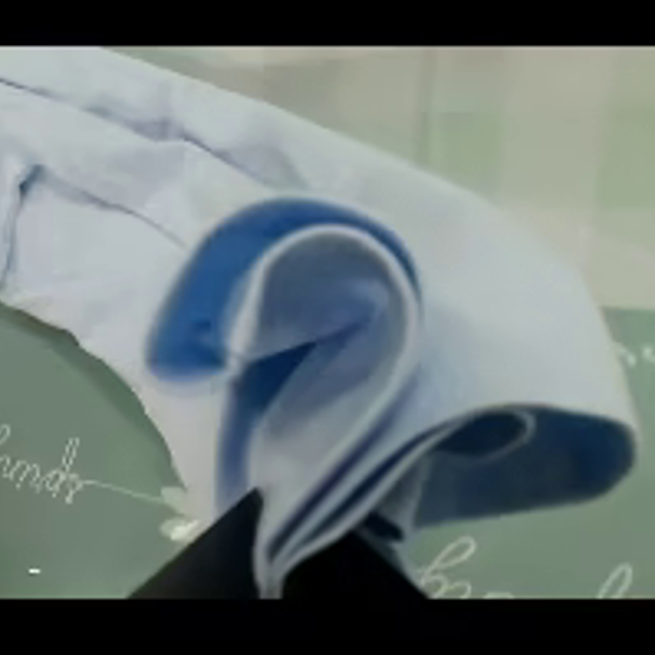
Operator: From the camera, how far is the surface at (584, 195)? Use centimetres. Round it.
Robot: 30 centimeters.
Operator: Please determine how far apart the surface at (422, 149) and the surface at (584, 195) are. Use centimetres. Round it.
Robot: 7 centimeters.
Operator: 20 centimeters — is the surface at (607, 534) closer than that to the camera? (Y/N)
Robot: N.
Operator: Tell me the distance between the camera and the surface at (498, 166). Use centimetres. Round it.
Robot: 32 centimeters.
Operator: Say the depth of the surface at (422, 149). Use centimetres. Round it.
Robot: 33 centimeters.
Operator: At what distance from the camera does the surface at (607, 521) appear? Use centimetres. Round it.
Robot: 31 centimeters.
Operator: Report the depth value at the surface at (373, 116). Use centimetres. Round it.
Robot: 34 centimeters.
